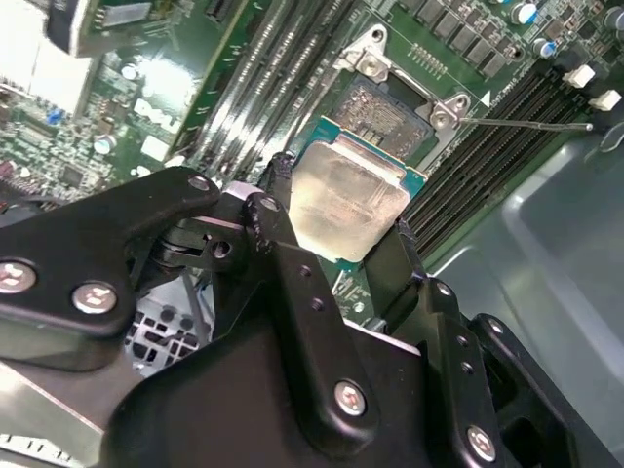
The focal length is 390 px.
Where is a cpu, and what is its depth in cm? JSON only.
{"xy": [356, 194], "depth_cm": 14.0}
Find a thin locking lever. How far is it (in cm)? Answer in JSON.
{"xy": [531, 123], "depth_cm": 19.9}
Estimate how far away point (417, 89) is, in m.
0.19
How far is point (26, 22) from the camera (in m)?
0.18
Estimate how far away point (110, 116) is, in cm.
20.8
